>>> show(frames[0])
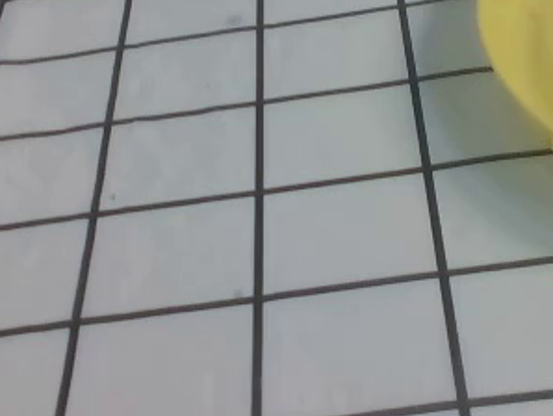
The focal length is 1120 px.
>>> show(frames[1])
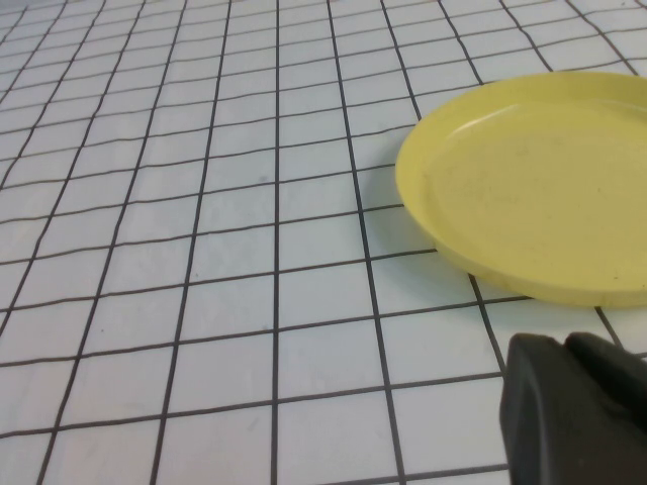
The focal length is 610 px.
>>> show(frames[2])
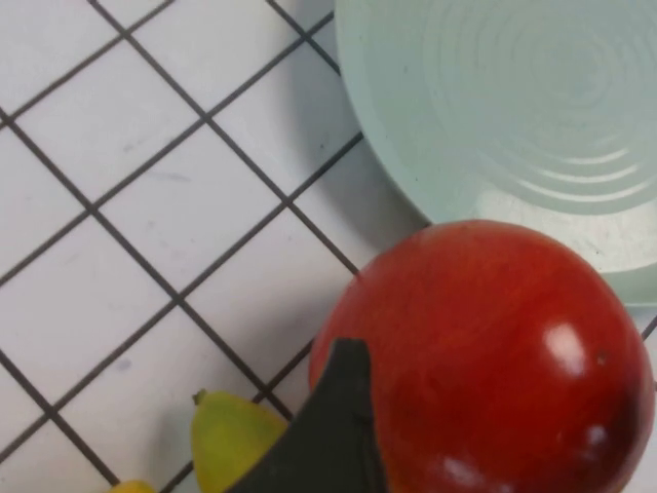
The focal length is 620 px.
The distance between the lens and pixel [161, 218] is 7.9 inches.
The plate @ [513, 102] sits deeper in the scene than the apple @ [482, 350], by 4.3 inches.
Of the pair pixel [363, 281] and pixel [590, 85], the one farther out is pixel [590, 85].
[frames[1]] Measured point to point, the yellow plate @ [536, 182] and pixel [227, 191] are 7.1 inches apart.
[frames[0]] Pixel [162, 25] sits 15.3 inches from the camera.
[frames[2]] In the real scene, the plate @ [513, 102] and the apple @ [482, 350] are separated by 5.4 inches, point to point.
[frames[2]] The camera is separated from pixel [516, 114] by 8.8 inches.
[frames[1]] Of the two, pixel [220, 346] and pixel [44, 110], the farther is pixel [44, 110].
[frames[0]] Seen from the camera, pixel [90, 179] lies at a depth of 13.3 inches.
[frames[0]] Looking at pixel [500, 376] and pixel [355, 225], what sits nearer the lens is pixel [500, 376].
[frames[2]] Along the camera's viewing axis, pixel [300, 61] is 8.5 inches out.
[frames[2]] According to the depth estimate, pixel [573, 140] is 8.8 inches from the camera.
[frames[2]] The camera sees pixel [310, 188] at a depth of 8.2 inches.
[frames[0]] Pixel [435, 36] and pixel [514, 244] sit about 3.7 inches from each other.
